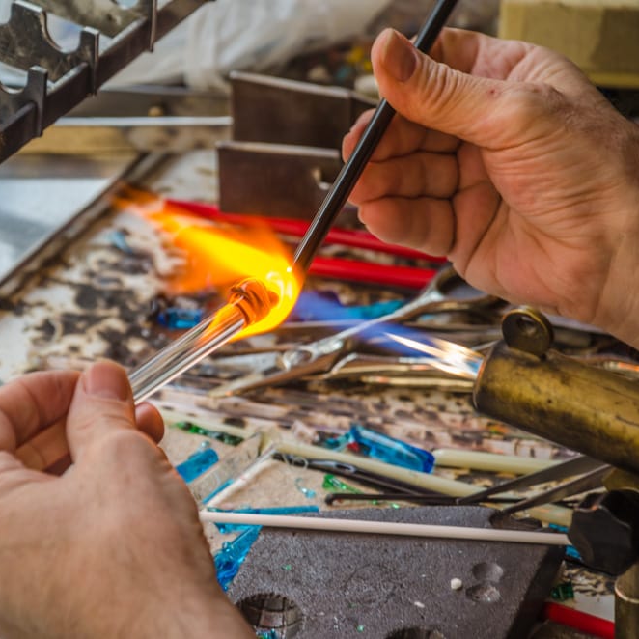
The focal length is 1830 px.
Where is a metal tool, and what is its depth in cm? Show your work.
Position in the image: (341, 342)
Endpoints: (215, 394), (491, 295)
Apparent size = sqrt((491 - 215)**2 + (394 - 295)**2) = 293 px
Physical size ~ 14.0 cm
Depth = focal length * physical size / apparent size = 1830 * 14.0 / 293 = 87.4 cm
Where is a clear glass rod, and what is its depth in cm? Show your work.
Position in the image: (202, 339)
Endpoints: (132, 391), (267, 289)
Apparent size = sqrt((267 - 132)**2 + (391 - 289)**2) = 169 px
Physical size ~ 6.3 cm
Depth = focal length * physical size / apparent size = 1830 * 6.3 / 169 = 68.2 cm
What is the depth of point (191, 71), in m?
1.135
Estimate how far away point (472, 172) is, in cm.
84.2
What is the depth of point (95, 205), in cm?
101.0
